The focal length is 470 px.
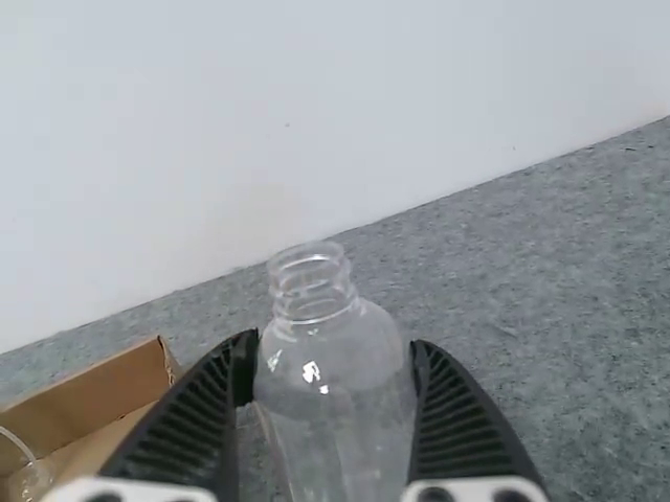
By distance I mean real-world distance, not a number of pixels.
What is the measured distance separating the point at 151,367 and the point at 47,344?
0.202 meters

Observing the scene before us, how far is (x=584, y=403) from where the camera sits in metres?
0.271

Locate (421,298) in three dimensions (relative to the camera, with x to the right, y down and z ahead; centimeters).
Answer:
(6.1, 3.7, 37.7)

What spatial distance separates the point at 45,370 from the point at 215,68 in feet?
1.042

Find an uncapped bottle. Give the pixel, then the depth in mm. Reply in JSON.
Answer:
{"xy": [330, 391], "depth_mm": 111}

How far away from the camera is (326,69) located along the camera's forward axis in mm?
421

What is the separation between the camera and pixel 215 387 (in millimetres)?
102

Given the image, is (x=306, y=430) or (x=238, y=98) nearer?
(x=306, y=430)

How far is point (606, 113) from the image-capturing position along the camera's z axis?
51.7 cm

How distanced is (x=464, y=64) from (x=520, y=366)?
0.293 meters

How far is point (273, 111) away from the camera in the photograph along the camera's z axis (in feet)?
1.403

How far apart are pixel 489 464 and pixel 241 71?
0.392 meters

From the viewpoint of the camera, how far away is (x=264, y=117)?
0.428 m

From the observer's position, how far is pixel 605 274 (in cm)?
34.9

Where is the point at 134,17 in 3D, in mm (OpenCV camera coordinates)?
(-163, -182, 366)

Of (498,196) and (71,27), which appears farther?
(498,196)

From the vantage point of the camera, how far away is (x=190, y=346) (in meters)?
0.406

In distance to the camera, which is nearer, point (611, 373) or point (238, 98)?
point (611, 373)
